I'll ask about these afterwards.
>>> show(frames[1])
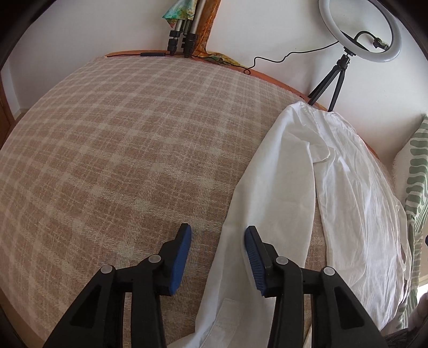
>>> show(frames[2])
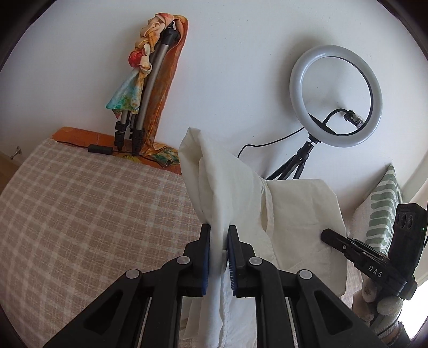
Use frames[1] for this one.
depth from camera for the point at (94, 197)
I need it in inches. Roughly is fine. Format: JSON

{"result_in": 5}

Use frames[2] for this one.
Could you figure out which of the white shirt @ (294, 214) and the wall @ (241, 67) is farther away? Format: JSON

{"result": "wall"}

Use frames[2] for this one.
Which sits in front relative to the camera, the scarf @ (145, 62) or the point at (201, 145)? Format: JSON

{"result": "point at (201, 145)"}

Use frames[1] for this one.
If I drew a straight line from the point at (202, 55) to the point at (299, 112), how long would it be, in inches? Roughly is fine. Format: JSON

{"result_in": 11}

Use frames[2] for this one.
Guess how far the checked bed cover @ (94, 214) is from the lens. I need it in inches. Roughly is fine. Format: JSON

{"result_in": 9}

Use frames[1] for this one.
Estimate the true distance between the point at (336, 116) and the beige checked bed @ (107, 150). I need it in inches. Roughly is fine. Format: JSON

{"result_in": 21}

